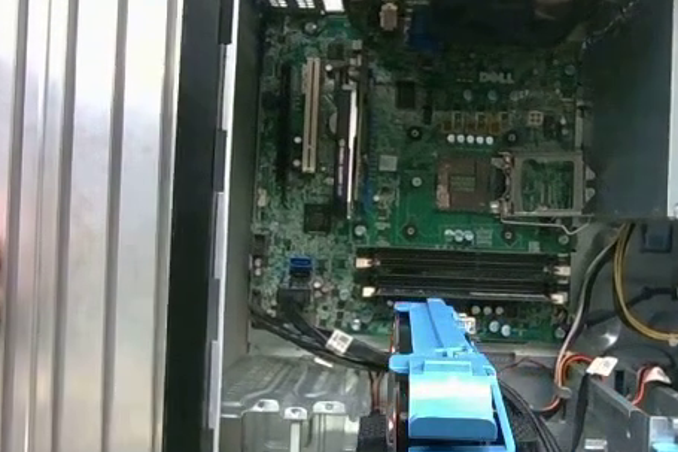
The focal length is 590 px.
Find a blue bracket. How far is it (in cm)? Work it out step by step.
Location: (459, 428)
Opposite edges: (410, 439), (511, 429)
Size in the image = sqrt((511 - 410)**2 + (439 - 429)**2) = 101 px
Physical size ~ 2.2 cm
Distance from the camera = focal length * physical size / size in the image = 590 * 2.2 / 101 = 12.9 cm
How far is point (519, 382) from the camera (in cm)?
45.7
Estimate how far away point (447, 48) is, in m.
0.46
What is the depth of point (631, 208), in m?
0.36
